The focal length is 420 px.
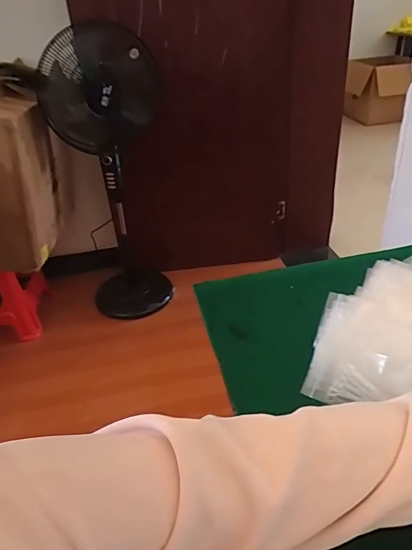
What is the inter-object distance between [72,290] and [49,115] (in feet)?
2.945

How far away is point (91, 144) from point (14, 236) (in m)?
0.405

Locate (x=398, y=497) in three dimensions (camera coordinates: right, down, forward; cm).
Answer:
(14.9, 17.2, 32.5)

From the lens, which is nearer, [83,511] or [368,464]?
[83,511]

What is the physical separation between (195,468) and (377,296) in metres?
0.389

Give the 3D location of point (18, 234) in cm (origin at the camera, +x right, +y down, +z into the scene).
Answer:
(-60.7, -13.0, 136.2)

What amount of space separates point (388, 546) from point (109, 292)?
1.614m

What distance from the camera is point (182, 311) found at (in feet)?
6.111

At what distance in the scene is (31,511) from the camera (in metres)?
0.229

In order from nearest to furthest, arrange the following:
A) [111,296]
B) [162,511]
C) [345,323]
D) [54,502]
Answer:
[54,502]
[162,511]
[345,323]
[111,296]

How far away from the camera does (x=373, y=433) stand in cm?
33.8

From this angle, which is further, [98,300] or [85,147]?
[98,300]

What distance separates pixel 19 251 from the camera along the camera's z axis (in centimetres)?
139.7

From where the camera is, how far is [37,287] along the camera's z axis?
1944mm

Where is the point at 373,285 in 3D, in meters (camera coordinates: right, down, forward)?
(0.240, 0.015, 0.602)

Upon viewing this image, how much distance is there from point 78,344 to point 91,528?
5.071ft

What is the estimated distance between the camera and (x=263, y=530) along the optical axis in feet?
0.961

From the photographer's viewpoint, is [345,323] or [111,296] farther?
[111,296]

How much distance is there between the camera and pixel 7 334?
5.467ft

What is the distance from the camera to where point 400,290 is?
1.891 feet

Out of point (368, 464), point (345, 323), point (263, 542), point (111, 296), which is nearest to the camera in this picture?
point (263, 542)

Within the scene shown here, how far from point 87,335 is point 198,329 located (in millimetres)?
467

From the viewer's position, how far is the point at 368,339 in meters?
0.513
